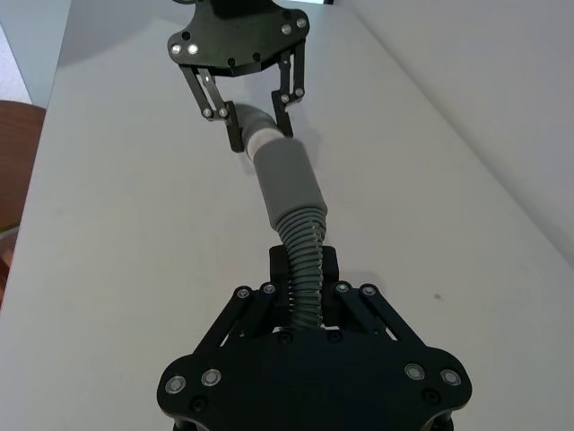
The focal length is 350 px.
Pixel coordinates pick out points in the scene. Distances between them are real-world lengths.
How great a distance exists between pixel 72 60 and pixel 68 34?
72 mm

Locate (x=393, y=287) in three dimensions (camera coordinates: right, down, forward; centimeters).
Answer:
(9.5, 6.6, 32.1)

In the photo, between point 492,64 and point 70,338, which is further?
point 492,64

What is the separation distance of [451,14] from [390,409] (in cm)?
57.7

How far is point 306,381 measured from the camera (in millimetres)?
100

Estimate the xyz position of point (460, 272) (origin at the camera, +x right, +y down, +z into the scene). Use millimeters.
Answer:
(170, 57, 347)

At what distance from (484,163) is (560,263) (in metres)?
0.156

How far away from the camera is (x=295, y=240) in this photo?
0.160 m

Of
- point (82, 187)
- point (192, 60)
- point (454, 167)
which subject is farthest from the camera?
point (454, 167)

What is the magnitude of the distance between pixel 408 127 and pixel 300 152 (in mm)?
365

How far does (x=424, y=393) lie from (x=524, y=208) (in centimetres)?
42.6

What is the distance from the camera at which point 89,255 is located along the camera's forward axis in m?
0.284

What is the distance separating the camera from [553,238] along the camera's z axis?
0.404m

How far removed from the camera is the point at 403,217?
1.257 feet

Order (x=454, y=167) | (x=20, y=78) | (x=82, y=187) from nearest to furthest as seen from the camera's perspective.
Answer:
(x=82, y=187)
(x=454, y=167)
(x=20, y=78)

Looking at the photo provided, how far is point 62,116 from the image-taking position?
1.264 feet

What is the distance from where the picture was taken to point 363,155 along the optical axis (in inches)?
17.51

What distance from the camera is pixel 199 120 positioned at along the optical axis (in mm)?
405

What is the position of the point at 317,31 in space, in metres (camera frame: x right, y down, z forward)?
(0.055, -0.348, 0.665)

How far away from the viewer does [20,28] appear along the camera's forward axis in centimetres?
91.5

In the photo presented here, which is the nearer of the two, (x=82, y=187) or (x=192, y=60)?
(x=192, y=60)

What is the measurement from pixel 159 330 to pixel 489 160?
0.466 m
